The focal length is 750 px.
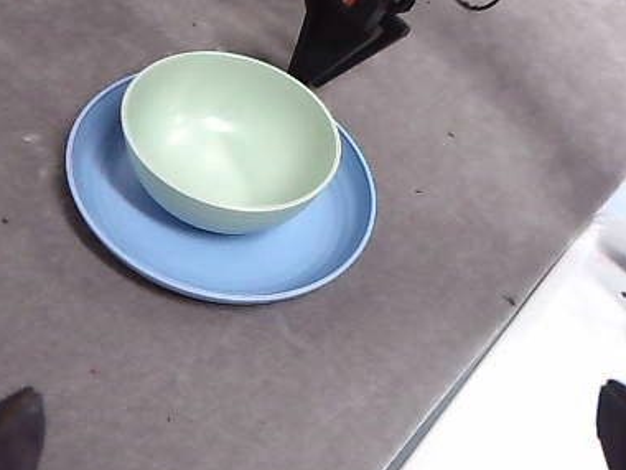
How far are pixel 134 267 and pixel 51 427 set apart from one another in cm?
9.6

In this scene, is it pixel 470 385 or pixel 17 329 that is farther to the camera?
pixel 470 385

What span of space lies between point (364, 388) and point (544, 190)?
26.0cm

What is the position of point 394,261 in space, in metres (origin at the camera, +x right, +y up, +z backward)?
(0.056, -0.018, -0.512)

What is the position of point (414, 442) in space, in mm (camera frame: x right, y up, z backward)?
(59, -120, -435)

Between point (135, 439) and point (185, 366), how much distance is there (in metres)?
0.049

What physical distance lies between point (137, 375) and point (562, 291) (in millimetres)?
312

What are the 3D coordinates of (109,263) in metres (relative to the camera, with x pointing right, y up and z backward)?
(-0.120, -0.016, -0.444)

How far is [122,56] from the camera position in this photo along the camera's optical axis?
0.561m

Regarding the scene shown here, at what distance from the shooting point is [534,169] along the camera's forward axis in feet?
2.029

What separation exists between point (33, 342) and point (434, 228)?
0.925 ft

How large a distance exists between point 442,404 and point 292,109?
218mm

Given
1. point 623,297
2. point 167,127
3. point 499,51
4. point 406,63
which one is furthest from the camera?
point 499,51

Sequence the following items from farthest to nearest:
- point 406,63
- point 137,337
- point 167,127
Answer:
point 406,63, point 167,127, point 137,337

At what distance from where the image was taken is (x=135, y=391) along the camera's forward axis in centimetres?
40.0

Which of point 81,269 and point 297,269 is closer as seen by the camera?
point 81,269

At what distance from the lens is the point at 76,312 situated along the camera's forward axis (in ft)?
1.369

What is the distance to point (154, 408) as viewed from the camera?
15.62 inches

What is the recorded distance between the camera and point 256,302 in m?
0.435

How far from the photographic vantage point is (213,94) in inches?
20.14

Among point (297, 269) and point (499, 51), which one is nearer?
point (297, 269)

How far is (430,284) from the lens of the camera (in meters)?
0.508

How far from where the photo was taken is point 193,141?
0.512 m
